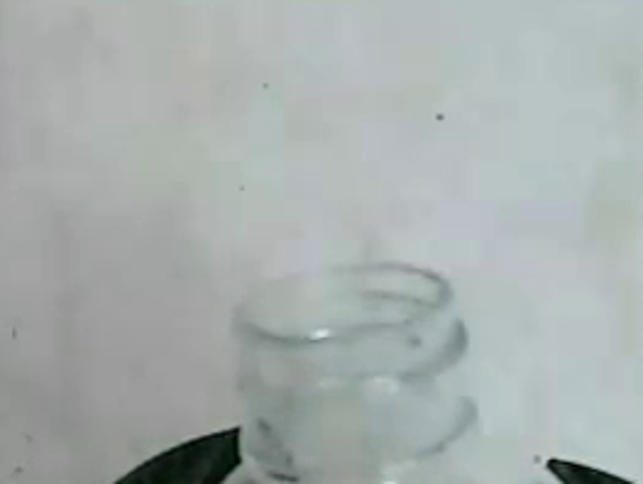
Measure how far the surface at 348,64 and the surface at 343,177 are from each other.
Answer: 2.1 centimetres
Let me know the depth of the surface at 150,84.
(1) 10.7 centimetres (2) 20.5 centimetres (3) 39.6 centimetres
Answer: 2
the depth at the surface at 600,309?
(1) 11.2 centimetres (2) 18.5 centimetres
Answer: 2
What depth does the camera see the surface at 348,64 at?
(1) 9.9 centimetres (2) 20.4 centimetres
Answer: 2
